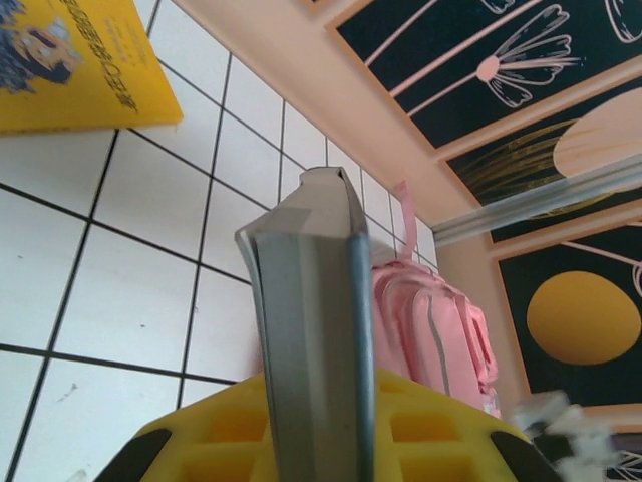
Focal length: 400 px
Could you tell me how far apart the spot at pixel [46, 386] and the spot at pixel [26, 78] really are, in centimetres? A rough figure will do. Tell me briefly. From the spot at pixel [46, 386] to the spot at pixel [26, 78] it is 21 centimetres.
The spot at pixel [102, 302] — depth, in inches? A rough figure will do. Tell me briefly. The z-distance from the camera to the spot at pixel [102, 302] is 11 inches.
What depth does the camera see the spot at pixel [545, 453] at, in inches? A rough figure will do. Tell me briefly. The z-distance from the camera to the spot at pixel [545, 453] is 9 inches.
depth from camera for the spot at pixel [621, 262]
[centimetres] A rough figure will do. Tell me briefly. The spot at pixel [621, 262] has a depth from the camera of 74 centimetres.
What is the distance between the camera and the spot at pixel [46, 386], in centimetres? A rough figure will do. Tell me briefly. The spot at pixel [46, 386] lies at roughly 25 centimetres from the camera.
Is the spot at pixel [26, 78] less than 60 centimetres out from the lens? yes
